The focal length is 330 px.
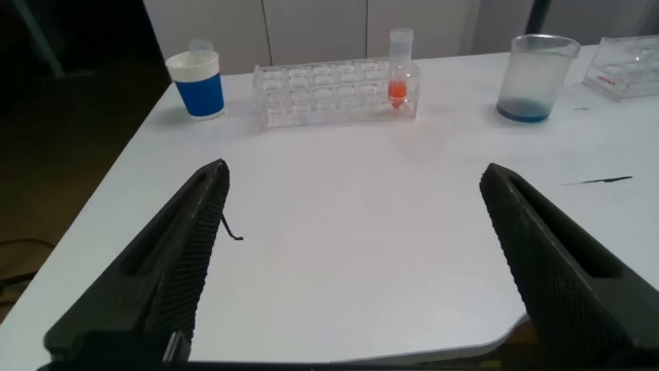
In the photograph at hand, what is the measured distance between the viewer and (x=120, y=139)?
2.087 metres

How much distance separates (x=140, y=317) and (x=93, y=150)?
237.5cm

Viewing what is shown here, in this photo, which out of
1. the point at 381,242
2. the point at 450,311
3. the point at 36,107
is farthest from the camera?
the point at 36,107

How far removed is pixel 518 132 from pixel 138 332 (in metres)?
0.519

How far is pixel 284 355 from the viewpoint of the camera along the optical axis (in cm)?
25.3

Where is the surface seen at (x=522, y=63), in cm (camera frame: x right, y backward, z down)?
(26.6, -44.0, -16.1)

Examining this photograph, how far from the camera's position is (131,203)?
1.288 ft

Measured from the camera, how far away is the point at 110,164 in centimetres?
187.9

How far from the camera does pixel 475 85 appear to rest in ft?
1.933

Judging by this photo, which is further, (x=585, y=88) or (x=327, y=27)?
(x=327, y=27)

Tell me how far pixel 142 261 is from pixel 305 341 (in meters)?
0.211

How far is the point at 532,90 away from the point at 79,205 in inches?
74.91

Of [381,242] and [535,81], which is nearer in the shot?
[381,242]

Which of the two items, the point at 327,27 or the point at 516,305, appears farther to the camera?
the point at 327,27

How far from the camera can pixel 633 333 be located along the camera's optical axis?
6.1 centimetres

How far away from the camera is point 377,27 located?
1317 millimetres

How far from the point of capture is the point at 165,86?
2669 mm

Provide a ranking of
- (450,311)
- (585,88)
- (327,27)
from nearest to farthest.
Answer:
(450,311)
(585,88)
(327,27)

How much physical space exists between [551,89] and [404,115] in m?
0.198

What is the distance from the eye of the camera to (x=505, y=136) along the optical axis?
1.505ft

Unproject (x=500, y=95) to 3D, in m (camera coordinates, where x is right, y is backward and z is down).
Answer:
(0.268, -0.500, -0.134)

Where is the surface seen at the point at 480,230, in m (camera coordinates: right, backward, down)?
(0.158, -0.334, 0.046)

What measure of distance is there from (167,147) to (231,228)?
20.9 cm
